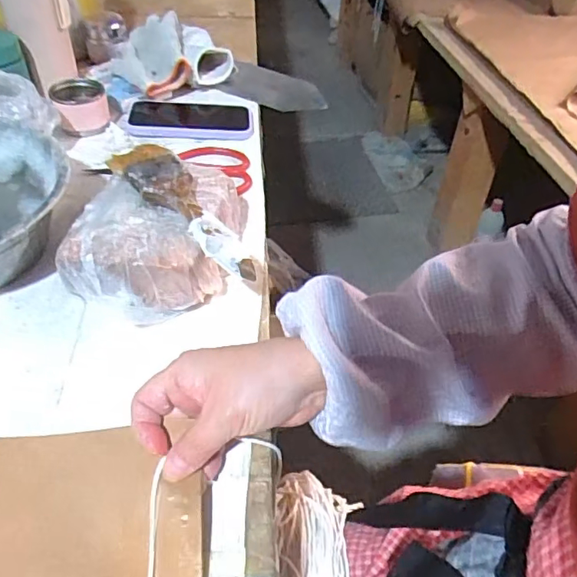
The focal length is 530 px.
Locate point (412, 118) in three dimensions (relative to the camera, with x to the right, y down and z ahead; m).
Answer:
(0.478, -0.655, 2.067)

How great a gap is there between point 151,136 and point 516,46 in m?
1.14

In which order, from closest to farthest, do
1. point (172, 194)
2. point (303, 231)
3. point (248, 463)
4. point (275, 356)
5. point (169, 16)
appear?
point (275, 356), point (248, 463), point (172, 194), point (169, 16), point (303, 231)

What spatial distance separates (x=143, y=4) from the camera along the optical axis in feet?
3.41

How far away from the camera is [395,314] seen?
1.084 feet

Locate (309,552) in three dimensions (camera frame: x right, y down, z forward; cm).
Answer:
(1.6, 20.3, 40.1)

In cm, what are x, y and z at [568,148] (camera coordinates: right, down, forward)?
(51.0, -25.5, 98.1)

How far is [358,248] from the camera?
177.1cm

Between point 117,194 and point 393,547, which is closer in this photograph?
point 393,547

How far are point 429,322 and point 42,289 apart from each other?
32.5 centimetres

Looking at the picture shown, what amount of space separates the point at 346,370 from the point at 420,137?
6.376ft

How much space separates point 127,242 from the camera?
0.42m

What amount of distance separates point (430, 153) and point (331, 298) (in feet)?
6.29

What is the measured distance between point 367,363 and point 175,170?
0.823 ft

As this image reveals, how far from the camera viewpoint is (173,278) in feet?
1.34

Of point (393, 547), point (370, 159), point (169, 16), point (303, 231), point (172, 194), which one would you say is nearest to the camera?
point (393, 547)

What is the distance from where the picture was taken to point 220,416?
0.982 ft

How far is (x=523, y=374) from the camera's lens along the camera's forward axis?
34.4 centimetres

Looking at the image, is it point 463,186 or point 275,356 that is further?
point 463,186

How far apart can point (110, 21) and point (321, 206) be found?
102.1cm

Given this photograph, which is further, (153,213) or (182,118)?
(182,118)

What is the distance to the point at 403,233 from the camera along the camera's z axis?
1800mm

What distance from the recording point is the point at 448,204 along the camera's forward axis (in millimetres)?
1526
